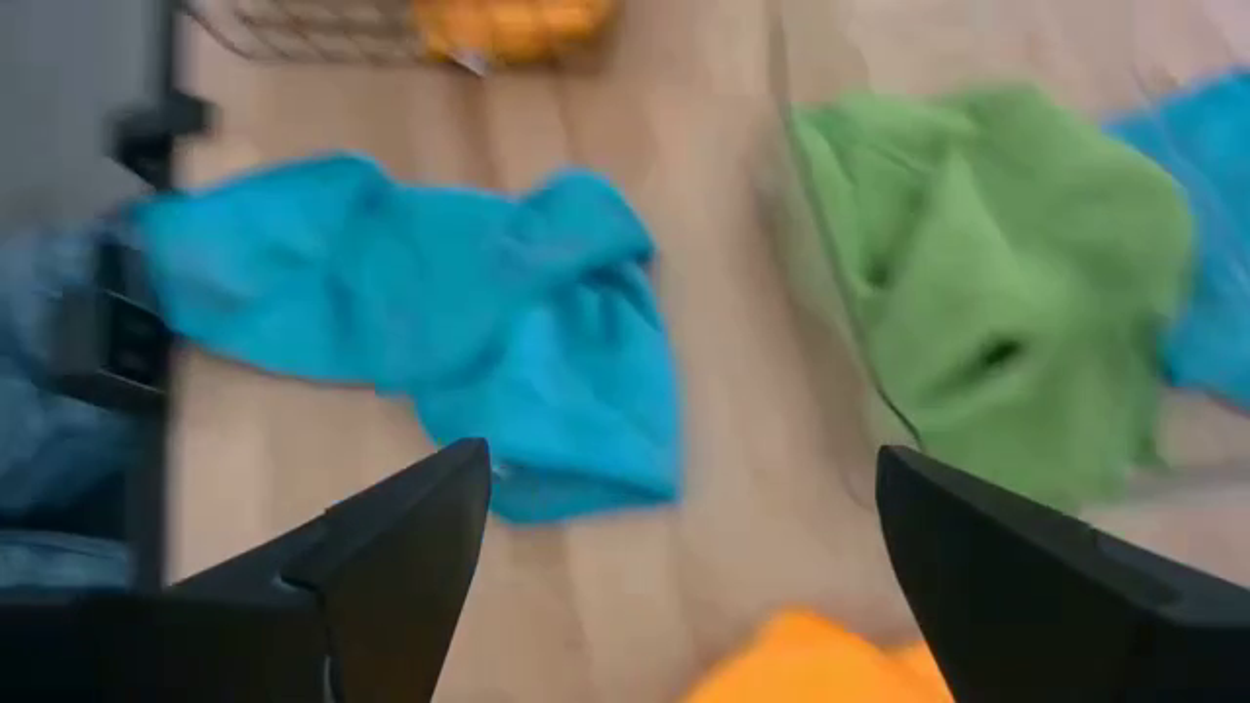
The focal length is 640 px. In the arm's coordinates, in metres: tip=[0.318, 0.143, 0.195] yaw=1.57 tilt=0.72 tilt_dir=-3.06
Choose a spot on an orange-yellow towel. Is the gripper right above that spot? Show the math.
Orange-yellow towel: pixel (809, 662)
Where the gripper would land: (681, 544)
Offset right in the image ~ 0.051 m
Offset up in the image ~ -0.048 m
Image right, in the arm's axes = (cos(yaw), sin(yaw)) = (cos(1.57), sin(1.57)) = (0.001, 1.000)
Image up, in the arm's axes = (-sin(yaw), cos(yaw)) = (-1.000, 0.001)
Move = offset right * image right + offset up * image up = 0.051 * (0.001, 1.000) + (-0.048) * (-1.000, 0.001) = (0.048, 0.051) m
Target = tip + move = (0.318, 0.143) + (0.048, 0.051) = (0.366, 0.194) m
Length of the move = sqrt(0.048**2 + 0.051**2) = 0.070 m
Lined up (within 0.02 m)? 0.070 >= 0.02, so no
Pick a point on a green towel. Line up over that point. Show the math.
Green towel: pixel (1004, 221)
Where the gripper would land: (681, 544)
Offset right in the image ~ 0.145 m
Offset up in the image ~ 0.131 m
Image right, in the arm's axes = (cos(yaw), sin(yaw)) = (cos(1.57), sin(1.57)) = (0.001, 1.000)
Image up, in the arm's axes = (-sin(yaw), cos(yaw)) = (-1.000, 0.001)
Move = offset right * image right + offset up * image up = 0.145 * (0.001, 1.000) + 0.131 * (-1.000, 0.001) = (-0.131, 0.145) m
Target = tip + move = (0.318, 0.143) + (-0.131, 0.145) = (0.187, 0.288) m
Length of the move = sqrt((-0.131)**2 + 0.145**2) = 0.195 m
Lined up to begin with (within 0.02 m)? 0.195 >= 0.02, so no
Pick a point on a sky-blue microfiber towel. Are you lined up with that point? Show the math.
Sky-blue microfiber towel: pixel (461, 295)
Where the gripper would land: (681, 544)
Offset right in the image ~ -0.102 m
Offset up in the image ~ 0.112 m
Image right, in the arm's axes = (cos(yaw), sin(yaw)) = (cos(1.57), sin(1.57)) = (0.001, 1.000)
Image up, in the arm's axes = (-sin(yaw), cos(yaw)) = (-1.000, 0.001)
Move = offset right * image right + offset up * image up = -0.102 * (0.001, 1.000) + 0.112 * (-1.000, 0.001) = (-0.112, -0.102) m
Target = tip + move = (0.318, 0.143) + (-0.112, -0.102) = (0.206, 0.041) m
Length of the move = sqrt((-0.112)**2 + (-0.102)**2) = 0.151 m
Lined up (within 0.02 m)? 0.151 >= 0.02, so no
